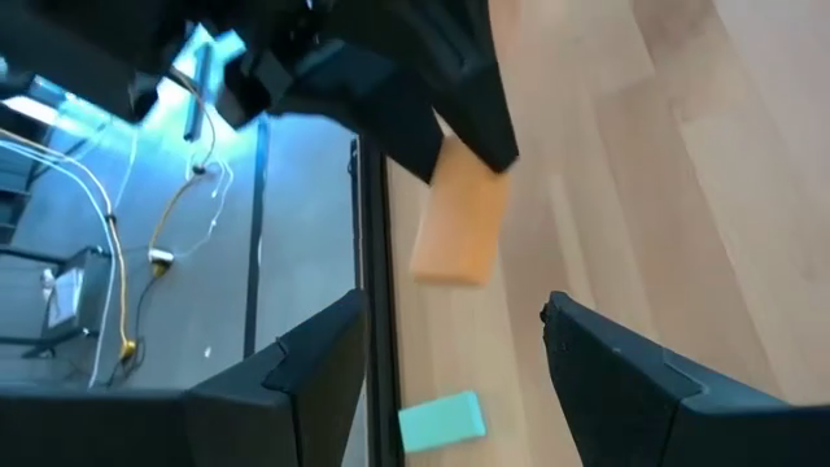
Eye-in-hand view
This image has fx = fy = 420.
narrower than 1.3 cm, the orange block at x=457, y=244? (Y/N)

N

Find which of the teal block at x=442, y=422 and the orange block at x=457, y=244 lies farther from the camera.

teal block

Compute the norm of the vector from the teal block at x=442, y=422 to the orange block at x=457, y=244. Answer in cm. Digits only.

19.8

